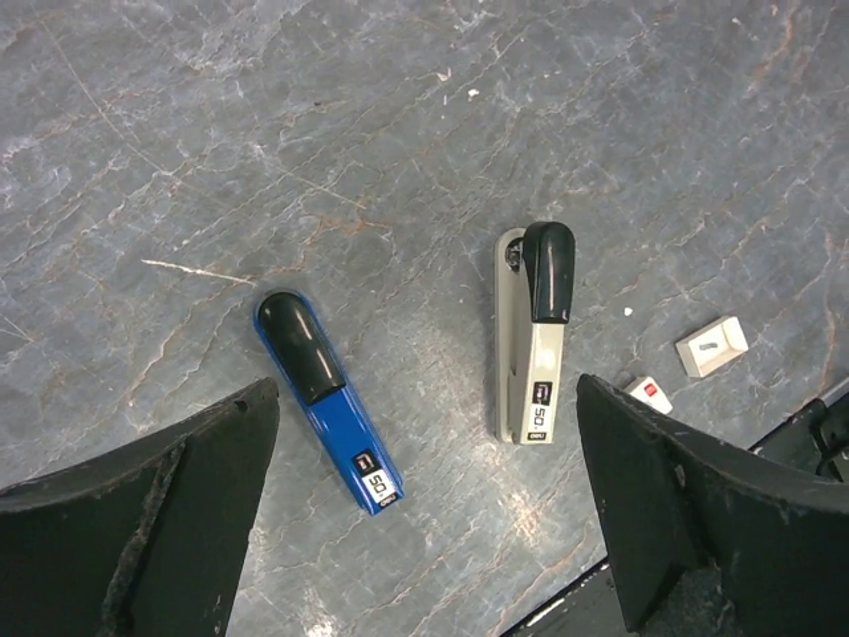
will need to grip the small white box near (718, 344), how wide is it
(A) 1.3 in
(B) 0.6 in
(A)
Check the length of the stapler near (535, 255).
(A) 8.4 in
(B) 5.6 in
(B)
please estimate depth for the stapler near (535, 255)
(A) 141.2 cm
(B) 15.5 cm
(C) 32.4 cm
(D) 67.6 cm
(C)
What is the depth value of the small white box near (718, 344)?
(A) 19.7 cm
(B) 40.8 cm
(B)
